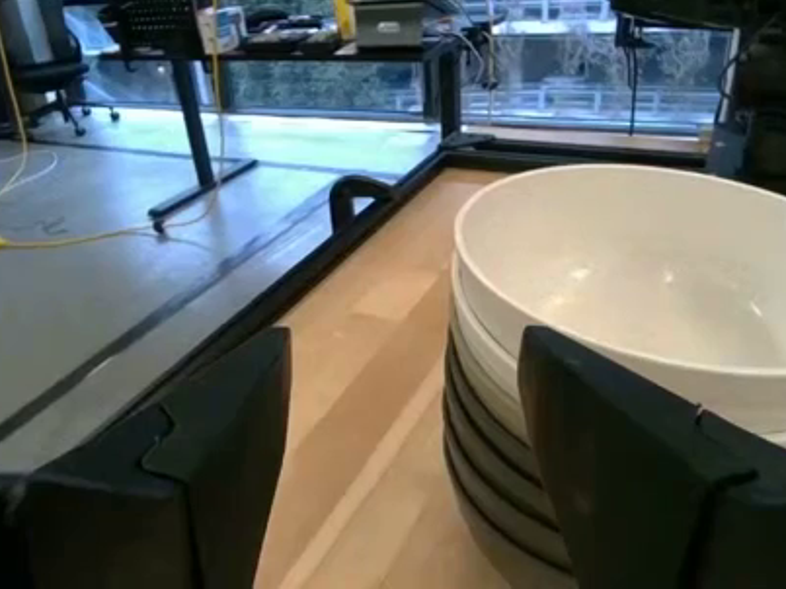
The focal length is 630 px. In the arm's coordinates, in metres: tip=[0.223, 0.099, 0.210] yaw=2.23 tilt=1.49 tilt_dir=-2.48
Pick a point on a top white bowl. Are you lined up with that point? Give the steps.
Top white bowl: pixel (703, 277)
Going straight down, the gripper lands: below the picture
Offset right in the picture ≈ 0.143 m
Offset up in the picture ≈ 0.162 m
Picture right, in the arm's axes = (cos(yaw), sin(yaw)) = (cos(2.23), sin(2.23)) = (-0.612, 0.790)
Picture up, in the arm's axes = (-sin(yaw), cos(yaw)) = (-0.790, -0.612)
Move = offset right · picture right + offset up · picture up = 0.143 · (-0.612, 0.790) + 0.162 · (-0.790, -0.612) = (-0.215, 0.014) m
Target = tip + move = (0.223, 0.099) + (-0.215, 0.014) = (0.008, 0.113) m
Distance to move = √((-0.215)² + 0.014²) = 0.215 m
Lined up (within 0.02 m)? 0.215 ≥ 0.02, so no
